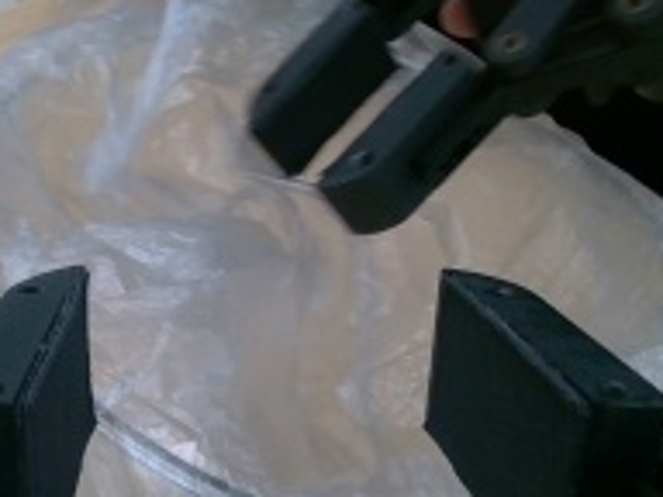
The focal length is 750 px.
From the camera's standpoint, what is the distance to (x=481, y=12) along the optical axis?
21.6 cm

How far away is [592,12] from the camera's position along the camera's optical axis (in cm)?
16.3

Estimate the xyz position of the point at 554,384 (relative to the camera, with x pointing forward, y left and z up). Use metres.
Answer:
(0.082, -0.022, -0.014)

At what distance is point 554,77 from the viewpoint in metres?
0.165

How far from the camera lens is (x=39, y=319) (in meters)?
0.088

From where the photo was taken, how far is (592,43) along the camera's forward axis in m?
0.162

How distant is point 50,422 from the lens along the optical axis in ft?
0.259

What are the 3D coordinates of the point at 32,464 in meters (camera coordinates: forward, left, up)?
(0.071, 0.030, -0.022)

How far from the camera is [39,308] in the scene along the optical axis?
9.1 cm

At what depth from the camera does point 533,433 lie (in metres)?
0.085

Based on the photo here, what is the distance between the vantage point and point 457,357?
0.106 m

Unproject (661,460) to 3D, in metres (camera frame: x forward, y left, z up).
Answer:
(0.079, -0.031, -0.021)
